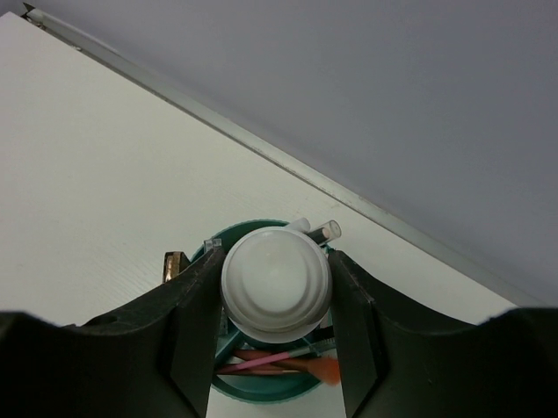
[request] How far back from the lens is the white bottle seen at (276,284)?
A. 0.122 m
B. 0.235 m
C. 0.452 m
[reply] A. 0.122 m
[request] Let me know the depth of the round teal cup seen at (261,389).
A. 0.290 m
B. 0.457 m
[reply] A. 0.290 m
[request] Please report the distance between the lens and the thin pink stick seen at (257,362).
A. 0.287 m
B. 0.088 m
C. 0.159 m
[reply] A. 0.287 m
